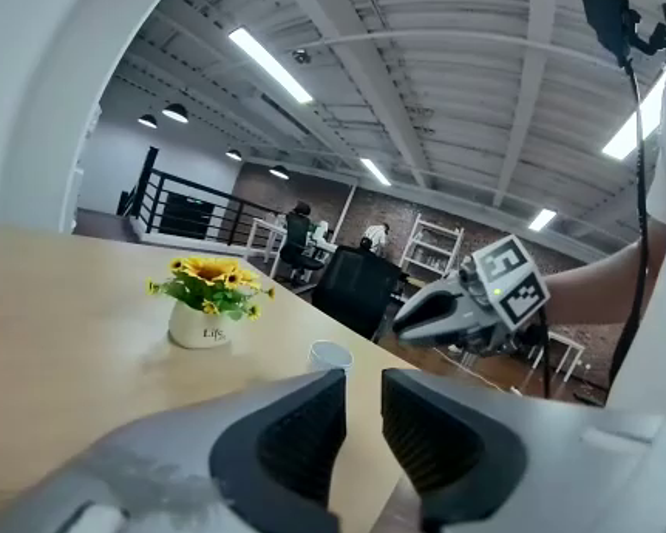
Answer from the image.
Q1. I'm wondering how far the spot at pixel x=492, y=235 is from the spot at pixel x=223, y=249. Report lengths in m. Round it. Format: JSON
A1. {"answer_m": 4.4}

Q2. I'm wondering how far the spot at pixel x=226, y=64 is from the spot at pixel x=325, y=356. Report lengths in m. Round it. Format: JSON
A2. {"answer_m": 3.4}

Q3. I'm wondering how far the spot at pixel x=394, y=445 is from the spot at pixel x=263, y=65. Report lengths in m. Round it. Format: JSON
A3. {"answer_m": 2.5}

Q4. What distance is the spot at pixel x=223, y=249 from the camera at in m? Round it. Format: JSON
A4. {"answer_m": 3.2}

